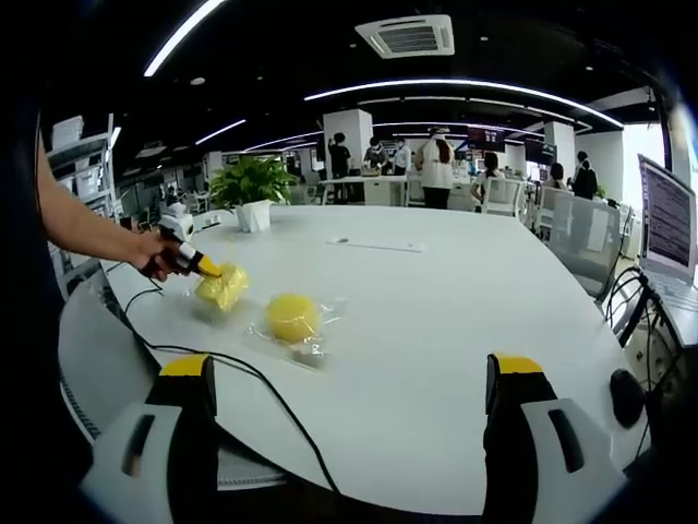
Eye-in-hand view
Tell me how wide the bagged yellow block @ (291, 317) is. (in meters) around 0.080 metres
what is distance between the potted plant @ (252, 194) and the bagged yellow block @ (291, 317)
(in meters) around 0.713 metres
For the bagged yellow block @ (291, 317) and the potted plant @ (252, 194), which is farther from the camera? the potted plant
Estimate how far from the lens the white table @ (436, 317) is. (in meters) around 0.353 metres
